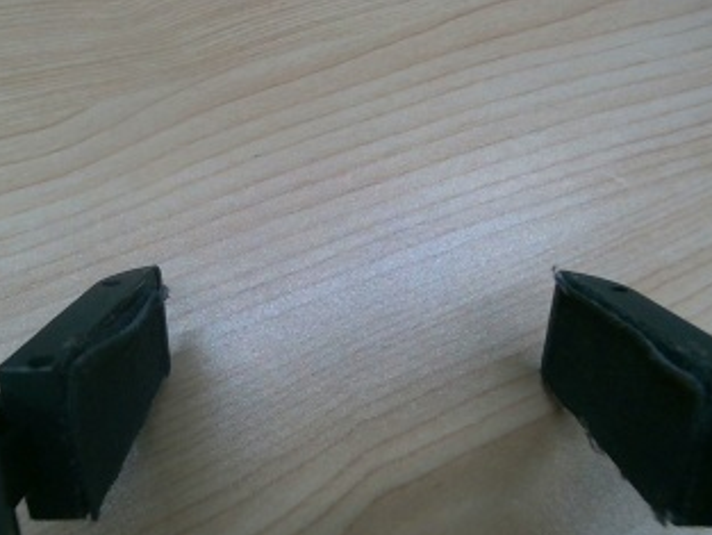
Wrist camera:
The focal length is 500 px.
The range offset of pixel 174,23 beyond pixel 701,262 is 2.2 cm.
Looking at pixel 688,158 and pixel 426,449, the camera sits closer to pixel 426,449.
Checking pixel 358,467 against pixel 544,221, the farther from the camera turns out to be pixel 544,221.
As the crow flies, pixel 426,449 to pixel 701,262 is 8.5 cm.
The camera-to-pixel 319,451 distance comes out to 10.1 cm.
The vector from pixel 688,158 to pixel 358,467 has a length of 12.4 cm.
